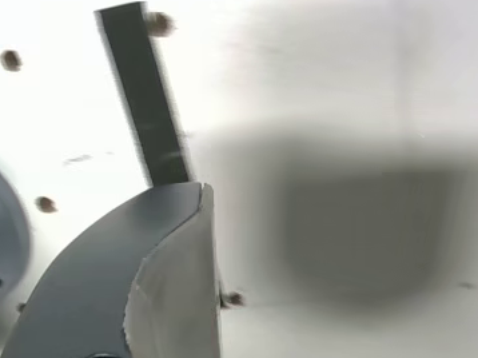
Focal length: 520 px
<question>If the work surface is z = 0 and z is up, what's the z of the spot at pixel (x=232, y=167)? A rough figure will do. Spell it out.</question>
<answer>Zero centimetres.</answer>
